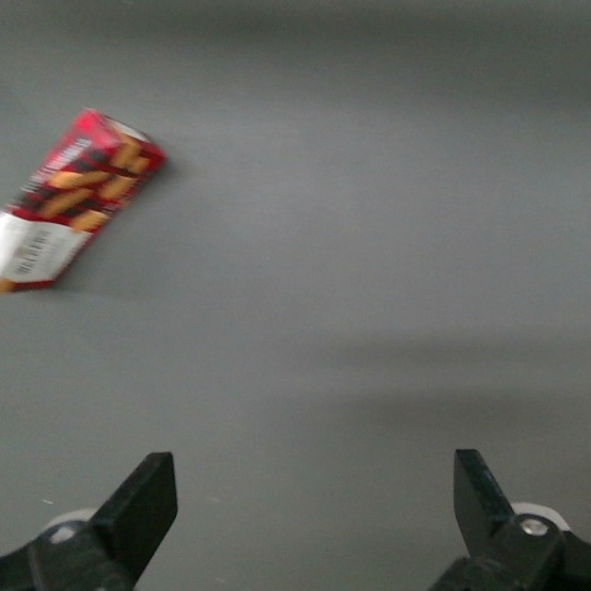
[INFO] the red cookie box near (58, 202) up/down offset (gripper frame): 3.9in up
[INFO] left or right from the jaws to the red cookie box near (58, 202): left
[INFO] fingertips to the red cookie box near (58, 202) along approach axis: 12.9in
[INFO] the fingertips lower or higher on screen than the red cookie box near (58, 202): lower
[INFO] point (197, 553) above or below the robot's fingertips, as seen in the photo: below
